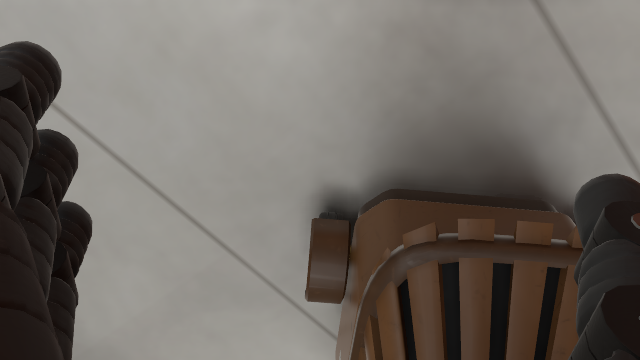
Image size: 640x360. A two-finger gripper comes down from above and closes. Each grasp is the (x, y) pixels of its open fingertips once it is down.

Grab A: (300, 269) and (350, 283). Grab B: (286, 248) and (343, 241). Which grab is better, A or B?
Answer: A

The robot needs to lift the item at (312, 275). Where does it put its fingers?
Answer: [[300, 262], [354, 267]]

